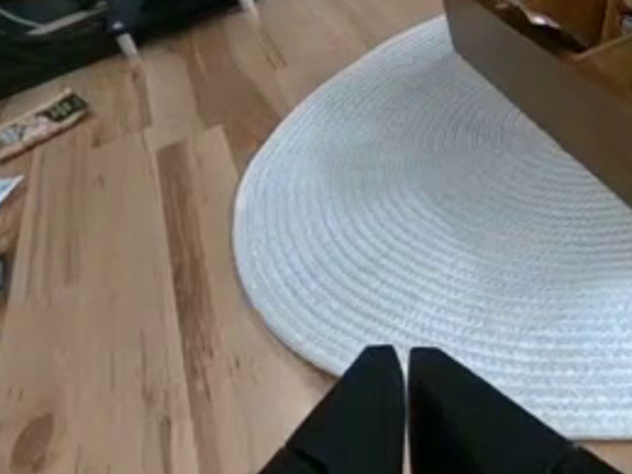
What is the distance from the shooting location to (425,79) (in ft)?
1.49

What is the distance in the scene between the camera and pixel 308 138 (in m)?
0.45

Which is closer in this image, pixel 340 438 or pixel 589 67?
pixel 340 438

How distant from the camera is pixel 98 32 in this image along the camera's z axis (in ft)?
2.21

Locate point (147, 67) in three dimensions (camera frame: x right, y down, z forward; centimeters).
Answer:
(-13.1, -13.2, 62.9)

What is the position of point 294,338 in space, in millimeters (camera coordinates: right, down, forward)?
(-8, 40, 314)

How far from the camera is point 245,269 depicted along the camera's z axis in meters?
0.36

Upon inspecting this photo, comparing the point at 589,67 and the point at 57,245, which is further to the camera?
the point at 57,245

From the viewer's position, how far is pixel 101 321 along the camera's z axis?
14.46 inches

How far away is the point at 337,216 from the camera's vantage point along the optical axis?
1.222ft

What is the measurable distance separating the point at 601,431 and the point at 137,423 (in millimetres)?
168

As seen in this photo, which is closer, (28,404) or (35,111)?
(28,404)

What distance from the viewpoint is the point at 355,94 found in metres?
0.47

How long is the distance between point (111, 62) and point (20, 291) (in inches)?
11.96

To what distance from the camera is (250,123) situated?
486 mm

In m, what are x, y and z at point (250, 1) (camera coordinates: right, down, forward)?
(-0.053, -0.192, 0.655)

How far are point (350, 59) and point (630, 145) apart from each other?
10.00 inches

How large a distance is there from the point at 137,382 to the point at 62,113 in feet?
1.07

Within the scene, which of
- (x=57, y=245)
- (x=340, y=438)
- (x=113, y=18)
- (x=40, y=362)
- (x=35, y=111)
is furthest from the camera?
(x=113, y=18)

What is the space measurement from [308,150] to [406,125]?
5.4 centimetres

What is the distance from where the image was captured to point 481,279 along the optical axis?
1.006 ft

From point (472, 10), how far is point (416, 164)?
0.09m

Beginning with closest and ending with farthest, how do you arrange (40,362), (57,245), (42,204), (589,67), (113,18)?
(589,67), (40,362), (57,245), (42,204), (113,18)
